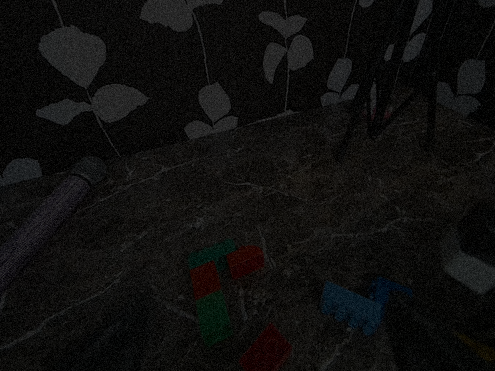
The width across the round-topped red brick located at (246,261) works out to 1.9 in.
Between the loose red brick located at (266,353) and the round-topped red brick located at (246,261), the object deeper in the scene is the round-topped red brick.
